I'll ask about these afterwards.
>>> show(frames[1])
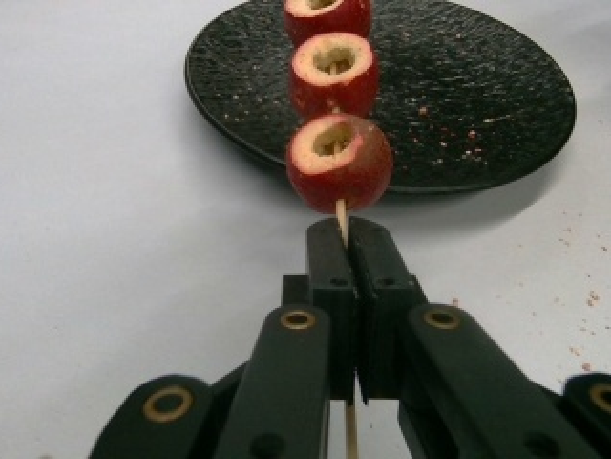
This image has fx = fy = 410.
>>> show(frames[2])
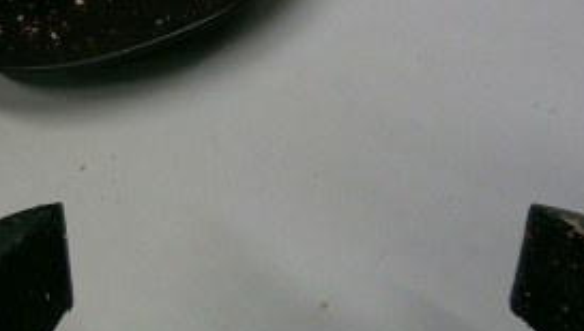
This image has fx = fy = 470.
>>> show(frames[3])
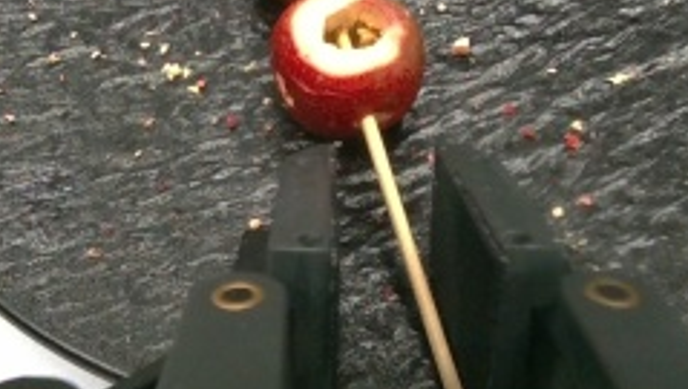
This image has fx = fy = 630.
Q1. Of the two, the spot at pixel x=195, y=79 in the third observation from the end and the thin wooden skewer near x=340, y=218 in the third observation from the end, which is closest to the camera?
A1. The thin wooden skewer near x=340, y=218 in the third observation from the end

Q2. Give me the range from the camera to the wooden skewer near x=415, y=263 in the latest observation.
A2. About 8.8 centimeters

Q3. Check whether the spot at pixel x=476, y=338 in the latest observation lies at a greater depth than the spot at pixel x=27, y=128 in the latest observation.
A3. Nope

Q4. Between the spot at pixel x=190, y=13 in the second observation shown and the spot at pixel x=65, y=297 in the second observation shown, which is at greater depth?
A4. The spot at pixel x=190, y=13 in the second observation shown

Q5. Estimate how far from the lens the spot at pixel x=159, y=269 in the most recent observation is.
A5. About 10.9 centimeters

